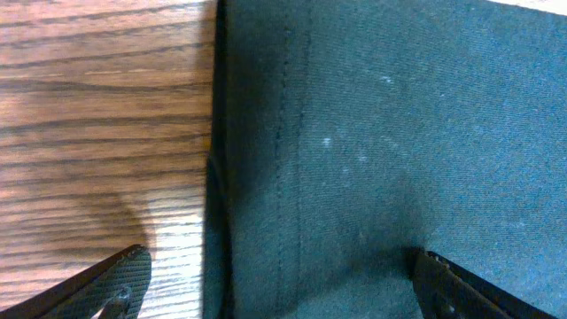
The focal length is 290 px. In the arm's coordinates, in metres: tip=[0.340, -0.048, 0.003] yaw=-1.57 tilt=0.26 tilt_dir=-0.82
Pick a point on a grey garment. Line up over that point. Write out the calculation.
Grey garment: at (394, 145)
Going straight down, the gripper lands at: (279, 253)
Gap right in the picture: about 0.041 m
Gap up in the picture: about 0.036 m
Picture right, in the arm's axes = (cos(yaw), sin(yaw)) = (cos(-1.57), sin(-1.57)) = (0.001, -1.000)
Picture up, in the arm's axes = (-sin(yaw), cos(yaw)) = (1.000, 0.001)
Move = gap right * picture right + gap up * picture up = 0.041 * (0.001, -1.000) + 0.036 * (1.000, 0.001) = (0.036, -0.041) m
Target = tip + move = (0.340, -0.048) + (0.036, -0.041) = (0.376, -0.089) m
Length of the move = sqrt(0.036^2 + (-0.041)^2) = 0.055 m
Lined up before the move (within 0.02 m)? 0.055 >= 0.02, so no
